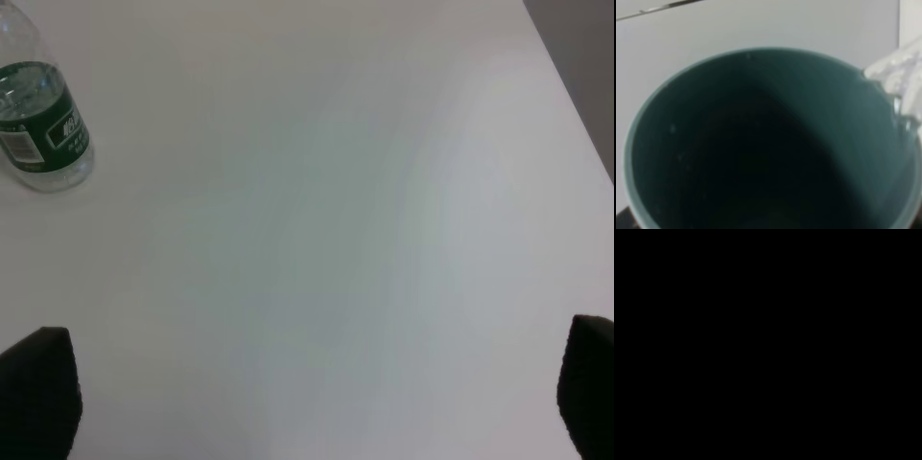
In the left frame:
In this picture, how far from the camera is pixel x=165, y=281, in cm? 39.0 centimeters
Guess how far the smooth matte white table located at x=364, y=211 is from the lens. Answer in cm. 42.5 centimeters
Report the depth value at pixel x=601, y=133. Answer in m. 0.905 meters
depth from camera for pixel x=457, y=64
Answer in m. 0.528 meters
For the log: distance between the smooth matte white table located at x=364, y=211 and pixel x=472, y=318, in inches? 4.3 inches
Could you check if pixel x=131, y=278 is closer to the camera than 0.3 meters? nope
